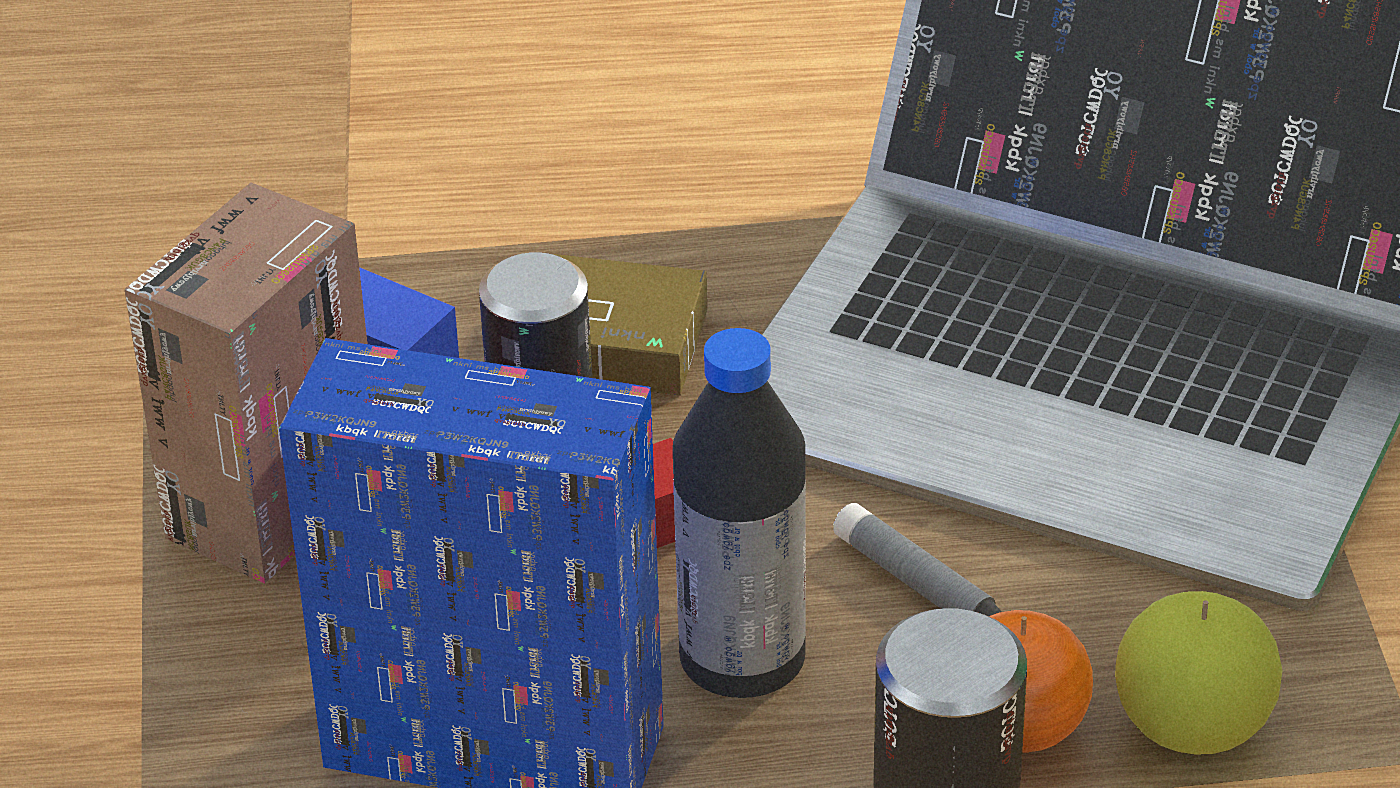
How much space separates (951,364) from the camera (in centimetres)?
184.6

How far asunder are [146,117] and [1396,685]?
168.8cm

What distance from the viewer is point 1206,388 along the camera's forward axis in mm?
1829

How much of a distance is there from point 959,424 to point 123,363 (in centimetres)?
120.0

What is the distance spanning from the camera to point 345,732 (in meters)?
1.632

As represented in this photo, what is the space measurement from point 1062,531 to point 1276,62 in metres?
0.302

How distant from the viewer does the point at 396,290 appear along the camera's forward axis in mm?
1817

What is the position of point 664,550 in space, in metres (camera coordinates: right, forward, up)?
(-0.018, 1.761, -0.079)

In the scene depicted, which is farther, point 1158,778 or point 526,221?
point 526,221

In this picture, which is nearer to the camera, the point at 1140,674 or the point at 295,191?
the point at 1140,674

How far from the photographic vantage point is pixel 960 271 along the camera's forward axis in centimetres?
190.6

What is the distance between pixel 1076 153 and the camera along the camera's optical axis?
192.0 cm

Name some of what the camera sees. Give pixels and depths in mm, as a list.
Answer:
- marker (910, 562): 1726 mm
- box (238, 366): 1658 mm

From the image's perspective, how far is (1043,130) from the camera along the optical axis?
1926 mm

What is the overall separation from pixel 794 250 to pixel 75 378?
1.055 m

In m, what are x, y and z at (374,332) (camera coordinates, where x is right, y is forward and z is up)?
(-0.166, 1.791, 0.031)

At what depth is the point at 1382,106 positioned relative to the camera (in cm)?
185.7

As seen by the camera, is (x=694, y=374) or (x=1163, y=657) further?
(x=694, y=374)
